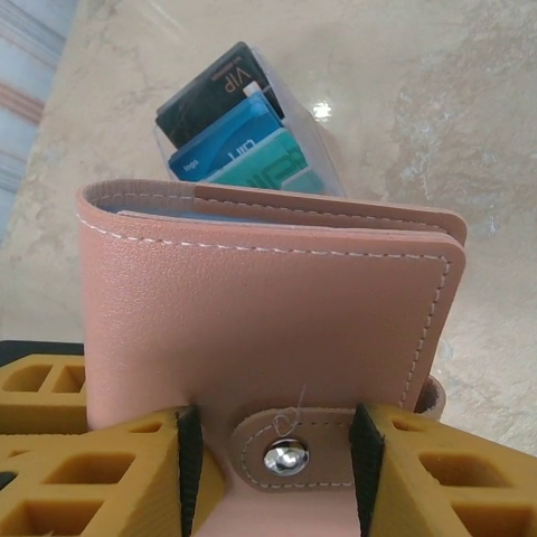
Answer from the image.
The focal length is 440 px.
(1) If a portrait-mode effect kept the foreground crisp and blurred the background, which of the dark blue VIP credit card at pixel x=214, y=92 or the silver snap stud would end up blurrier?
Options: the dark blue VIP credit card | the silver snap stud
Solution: the dark blue VIP credit card
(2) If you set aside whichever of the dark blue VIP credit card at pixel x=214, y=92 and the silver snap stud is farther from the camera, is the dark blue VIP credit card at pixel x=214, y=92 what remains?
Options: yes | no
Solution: no
